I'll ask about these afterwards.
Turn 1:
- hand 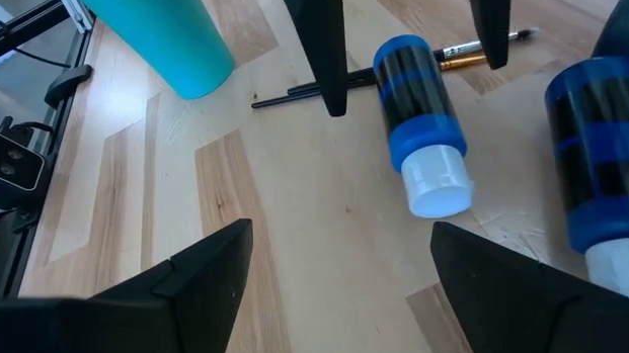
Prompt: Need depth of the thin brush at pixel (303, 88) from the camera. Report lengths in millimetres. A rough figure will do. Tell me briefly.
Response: Looks like 233 millimeters.

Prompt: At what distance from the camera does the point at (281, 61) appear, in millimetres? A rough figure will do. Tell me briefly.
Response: Close to 266 millimeters.

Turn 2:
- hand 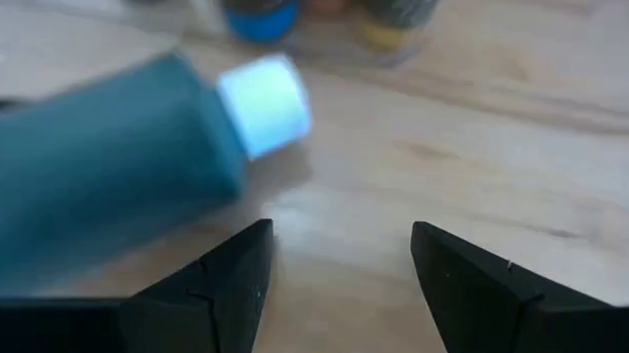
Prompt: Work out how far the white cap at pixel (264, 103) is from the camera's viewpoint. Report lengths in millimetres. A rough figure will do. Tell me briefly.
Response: 95 millimeters from the camera.

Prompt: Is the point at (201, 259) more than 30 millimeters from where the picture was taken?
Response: Yes

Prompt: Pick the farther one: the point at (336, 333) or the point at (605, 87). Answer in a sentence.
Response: The more distant is the point at (605, 87).

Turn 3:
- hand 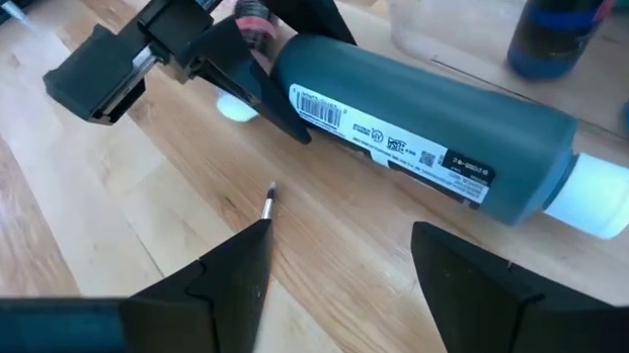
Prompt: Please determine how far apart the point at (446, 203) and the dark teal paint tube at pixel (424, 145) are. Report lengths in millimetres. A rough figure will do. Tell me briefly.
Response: Roughly 53 millimeters.

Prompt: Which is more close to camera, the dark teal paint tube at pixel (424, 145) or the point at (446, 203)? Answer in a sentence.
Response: That's the dark teal paint tube at pixel (424, 145).

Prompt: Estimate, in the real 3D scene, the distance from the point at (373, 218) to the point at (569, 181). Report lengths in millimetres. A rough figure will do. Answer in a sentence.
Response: It's about 83 millimeters.

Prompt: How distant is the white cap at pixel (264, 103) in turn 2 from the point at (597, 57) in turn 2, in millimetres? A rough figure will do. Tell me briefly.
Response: Roughly 156 millimeters.

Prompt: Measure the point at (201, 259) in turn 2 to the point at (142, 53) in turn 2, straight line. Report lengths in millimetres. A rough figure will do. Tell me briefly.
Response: Close to 118 millimeters.

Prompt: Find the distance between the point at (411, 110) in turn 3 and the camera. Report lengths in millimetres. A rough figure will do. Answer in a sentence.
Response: The depth is 126 millimeters.

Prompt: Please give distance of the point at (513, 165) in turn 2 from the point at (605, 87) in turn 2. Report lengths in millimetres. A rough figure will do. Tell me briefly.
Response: approx 61 millimeters

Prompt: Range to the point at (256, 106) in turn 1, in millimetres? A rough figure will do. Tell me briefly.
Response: Somewhere near 241 millimeters.

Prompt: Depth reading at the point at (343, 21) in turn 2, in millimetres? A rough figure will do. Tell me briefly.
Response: Approximately 143 millimeters.

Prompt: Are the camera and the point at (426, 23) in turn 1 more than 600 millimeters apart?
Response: No

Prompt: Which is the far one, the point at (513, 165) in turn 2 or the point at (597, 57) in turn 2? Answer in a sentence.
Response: The point at (597, 57) in turn 2 is further away.

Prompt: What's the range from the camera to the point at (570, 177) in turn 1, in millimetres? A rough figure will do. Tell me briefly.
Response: Looks like 118 millimeters.

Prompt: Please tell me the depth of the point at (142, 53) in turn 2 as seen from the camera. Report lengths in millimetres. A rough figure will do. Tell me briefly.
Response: 148 millimeters from the camera.

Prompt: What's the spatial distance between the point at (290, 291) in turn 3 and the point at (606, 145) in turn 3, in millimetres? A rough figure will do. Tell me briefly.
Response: About 168 millimeters, straight-line.

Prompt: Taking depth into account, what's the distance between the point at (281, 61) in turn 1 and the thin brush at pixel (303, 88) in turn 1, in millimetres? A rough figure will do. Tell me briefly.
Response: 49 millimeters

